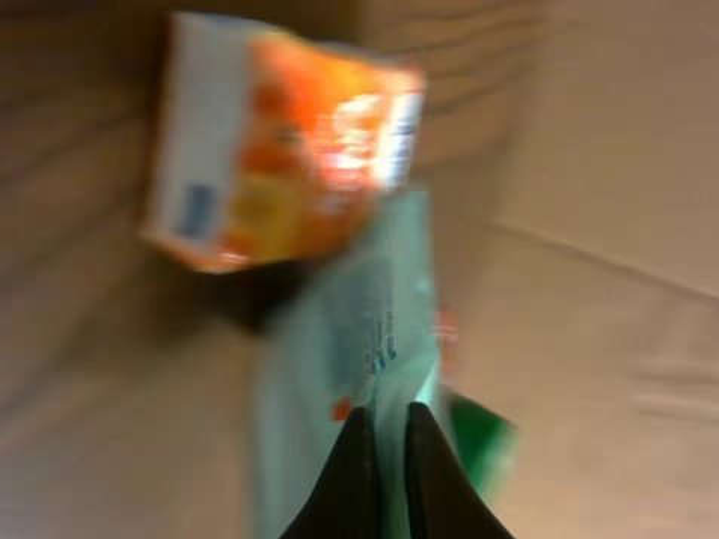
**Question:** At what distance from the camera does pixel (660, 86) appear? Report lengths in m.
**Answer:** 0.350 m from the camera.

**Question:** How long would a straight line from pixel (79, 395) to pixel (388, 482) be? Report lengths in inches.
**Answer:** About 3.9 in.

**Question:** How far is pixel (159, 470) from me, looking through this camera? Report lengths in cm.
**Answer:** Somewhere near 16.5 cm.

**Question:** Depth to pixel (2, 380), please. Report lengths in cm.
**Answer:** Estimated at 11.1 cm.

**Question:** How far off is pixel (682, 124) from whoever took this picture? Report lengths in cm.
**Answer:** I'd estimate 35.3 cm.

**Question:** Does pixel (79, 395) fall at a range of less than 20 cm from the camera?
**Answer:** Yes

